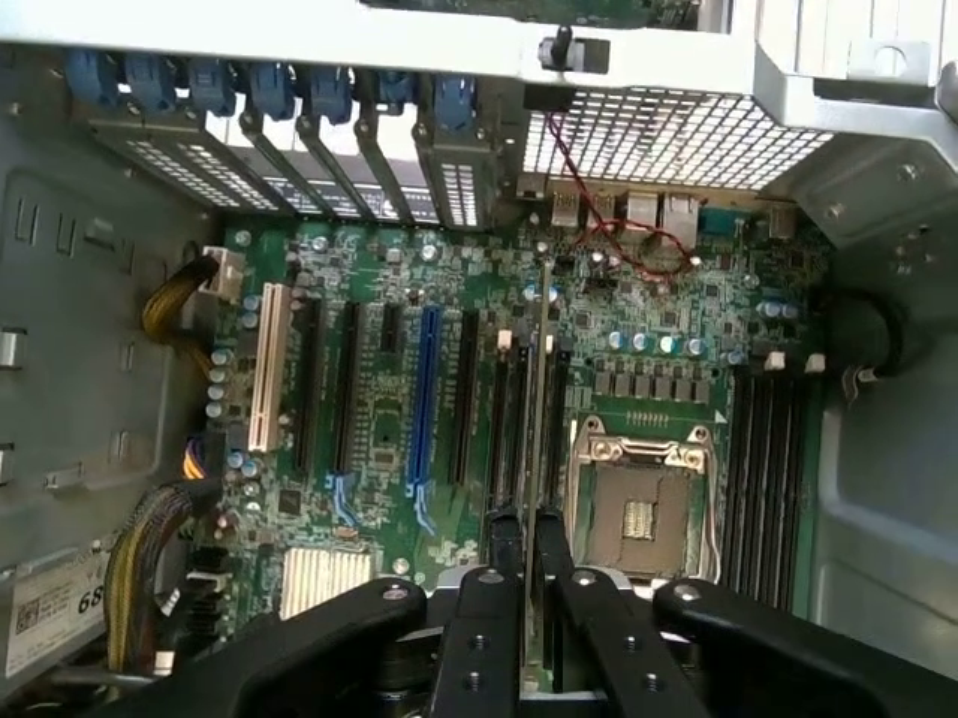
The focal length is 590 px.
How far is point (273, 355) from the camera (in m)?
0.296
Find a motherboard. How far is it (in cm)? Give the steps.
Pixel: (374, 380)
Opposite edges: (208, 428), (732, 412)
Span in the image = sqrt((732 - 208)**2 + (428 - 412)**2) = 524 px
Actual span ~ 27.5 cm
Depth = focal length * actual span / span in the image = 590 * 27.5 / 524 = 31.0 cm
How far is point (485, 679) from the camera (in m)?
0.077
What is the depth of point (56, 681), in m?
0.228
